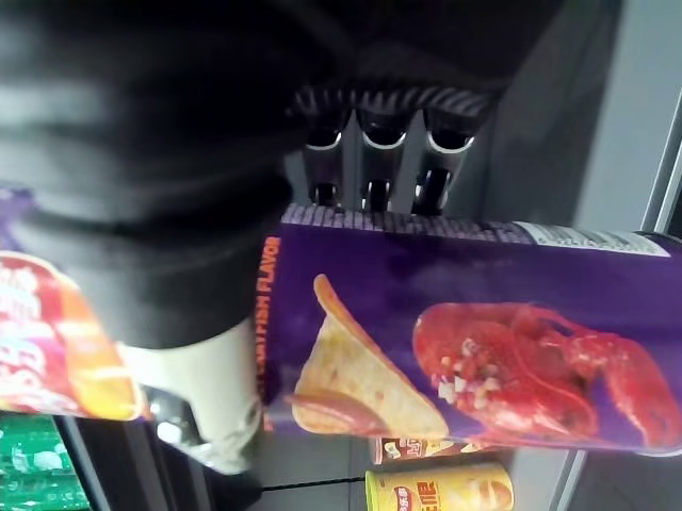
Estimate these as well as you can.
Question: Say the depth of the surface at (567, 437). (in inches)
Answer: 3.5 in.

Question: Find the difference in distance from the camera, the surface at (130, 480) versus the purple can at pixel (478, 330). (in inches)
Answer: 8.3 in.

Question: Need depth of the surface at (199, 443) from the camera. (in inches)
Answer: 3.0 in.

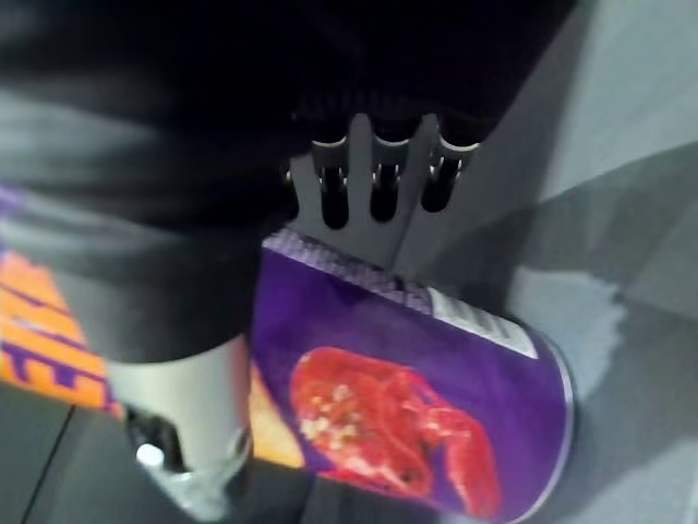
Question: Say the depth of the orange package at pixel (44, 338). (in inches)
Answer: 2.8 in.

Question: Find the difference in distance from the camera, the surface at (328, 147) versus the surface at (216, 430). (in inches)
Answer: 2.4 in.

Question: Need depth of the surface at (488, 112) from the camera. (in inches)
Answer: 3.0 in.

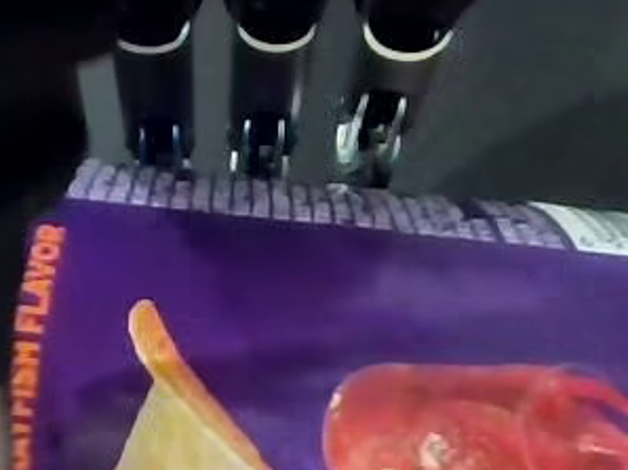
Question: Say the depth of the purple chips can at pixel (464, 454). (in inches)
Answer: 3.5 in.

Question: Need depth of the surface at (150, 256) from the camera. (in inches)
Answer: 3.4 in.

